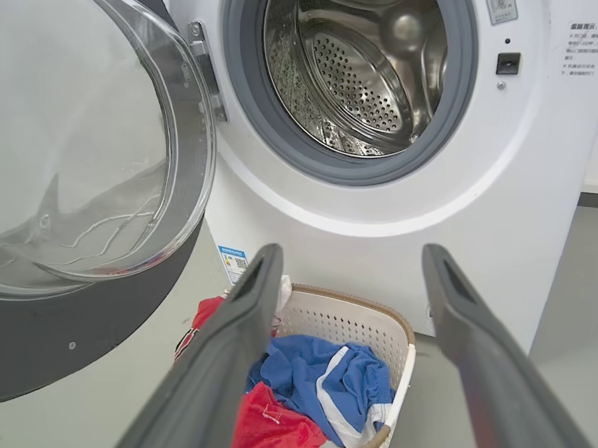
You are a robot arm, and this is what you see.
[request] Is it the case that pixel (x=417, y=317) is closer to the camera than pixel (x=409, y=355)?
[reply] Nope.
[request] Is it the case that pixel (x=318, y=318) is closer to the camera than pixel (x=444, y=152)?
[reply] Nope.
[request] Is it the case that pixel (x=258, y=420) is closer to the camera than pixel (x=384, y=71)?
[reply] Yep.
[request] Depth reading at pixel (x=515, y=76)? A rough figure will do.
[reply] 358 millimetres from the camera.
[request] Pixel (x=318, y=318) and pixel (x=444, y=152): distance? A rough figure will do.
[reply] Estimated: 354 millimetres.
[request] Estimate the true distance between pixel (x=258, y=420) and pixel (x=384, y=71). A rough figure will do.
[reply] It's about 728 millimetres.
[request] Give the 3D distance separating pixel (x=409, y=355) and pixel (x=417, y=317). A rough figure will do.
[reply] Somewhere around 169 millimetres.
